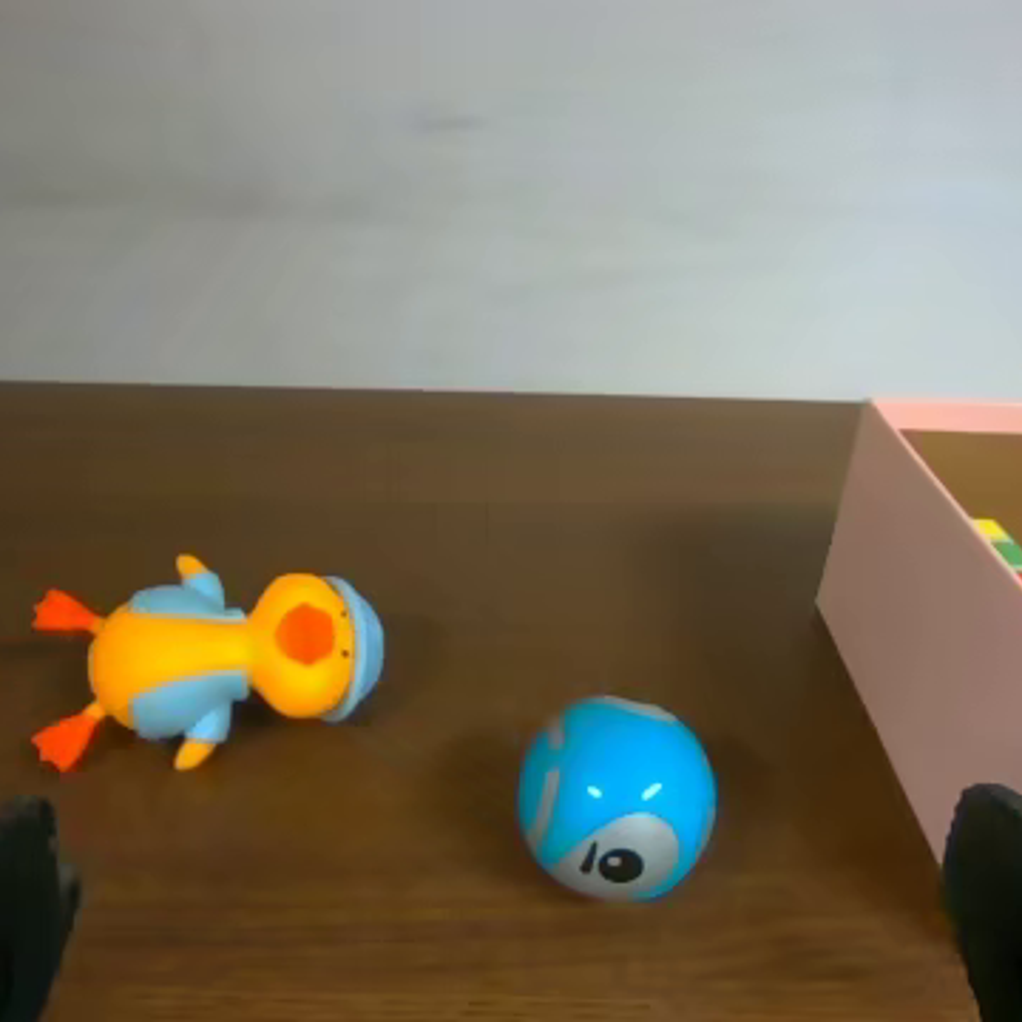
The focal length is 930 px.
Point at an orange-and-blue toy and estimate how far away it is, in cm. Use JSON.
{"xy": [183, 651], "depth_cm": 31.2}
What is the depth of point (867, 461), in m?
0.37
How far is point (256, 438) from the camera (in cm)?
55.4
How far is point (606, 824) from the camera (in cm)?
25.6
